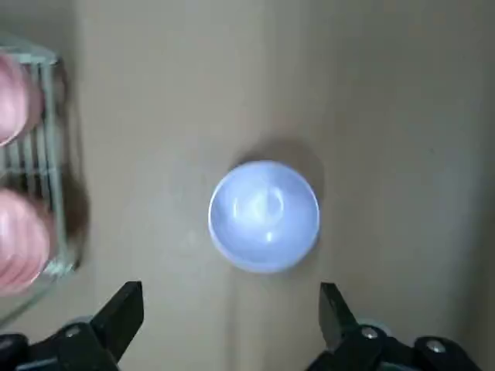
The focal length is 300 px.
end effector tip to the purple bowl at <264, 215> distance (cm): 26.3
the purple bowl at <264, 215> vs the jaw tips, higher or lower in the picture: higher
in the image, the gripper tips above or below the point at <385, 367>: above
